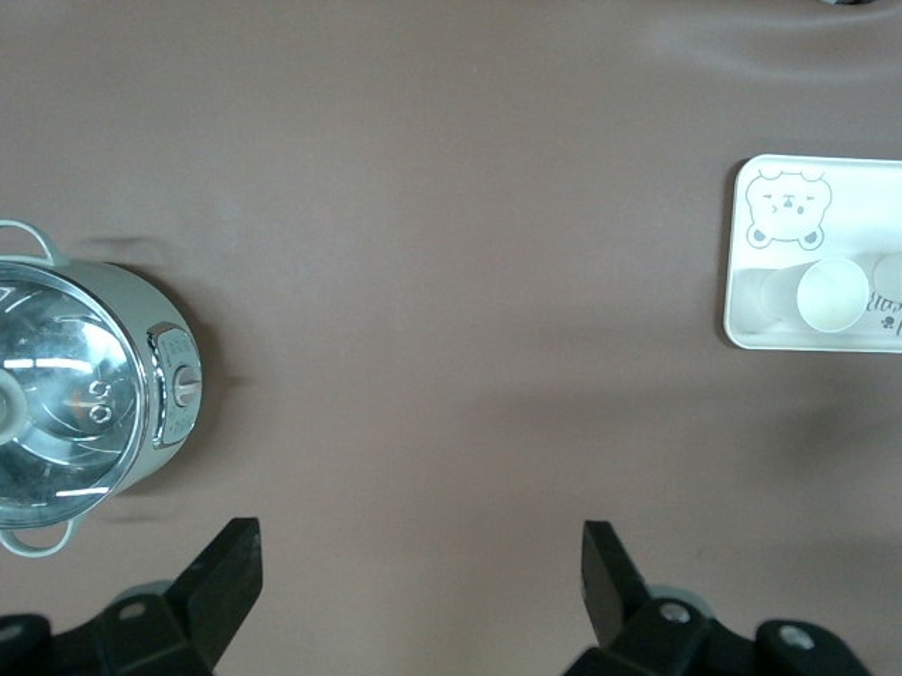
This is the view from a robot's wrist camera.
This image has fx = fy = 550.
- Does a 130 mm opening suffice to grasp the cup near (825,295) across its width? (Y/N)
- Y
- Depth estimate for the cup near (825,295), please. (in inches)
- Approximately 21.8 in
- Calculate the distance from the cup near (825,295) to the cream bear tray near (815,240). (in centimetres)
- Approximately 11.6 cm
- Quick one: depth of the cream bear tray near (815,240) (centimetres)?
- Approximately 63.4 cm
